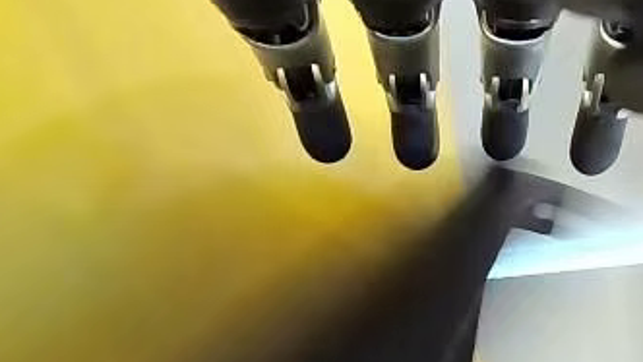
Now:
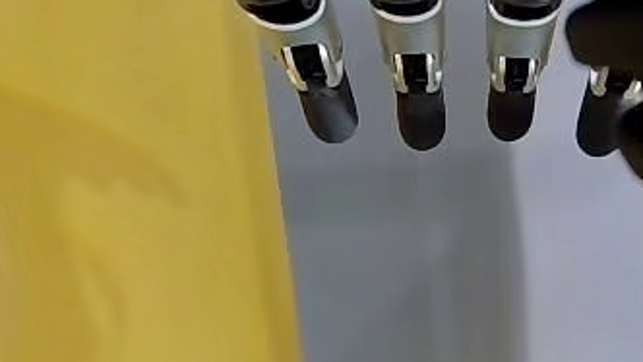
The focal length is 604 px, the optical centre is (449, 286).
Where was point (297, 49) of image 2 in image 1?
on the gripper
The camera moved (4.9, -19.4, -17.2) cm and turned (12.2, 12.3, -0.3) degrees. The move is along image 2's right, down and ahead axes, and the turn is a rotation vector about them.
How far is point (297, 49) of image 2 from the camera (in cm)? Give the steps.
Same point in image 1: it moves with the camera, so can't triangulate
Estimated depth ≈ 13.9 cm
